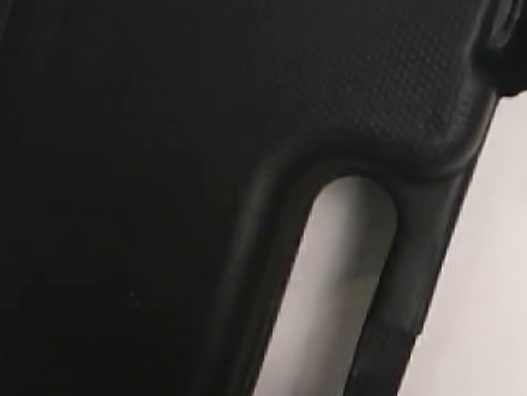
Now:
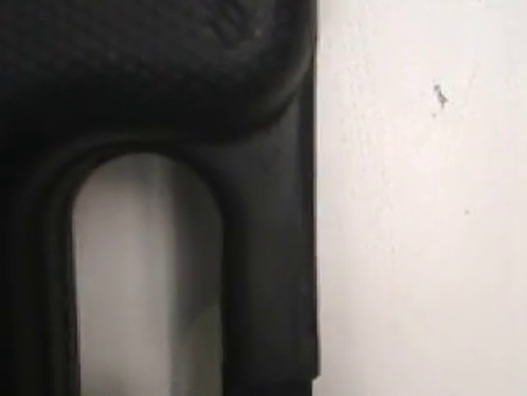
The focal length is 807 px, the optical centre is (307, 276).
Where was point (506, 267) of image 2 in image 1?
out of view
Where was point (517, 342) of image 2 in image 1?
out of view
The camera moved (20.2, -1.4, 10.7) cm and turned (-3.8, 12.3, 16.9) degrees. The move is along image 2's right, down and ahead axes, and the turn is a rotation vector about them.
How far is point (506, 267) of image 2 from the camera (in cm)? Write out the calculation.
Match in image 1: out of view, so can't triangulate
Estimated depth ≈ 15.9 cm
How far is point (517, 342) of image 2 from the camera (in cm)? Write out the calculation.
Match in image 1: out of view, so can't triangulate
Estimated depth ≈ 16.2 cm
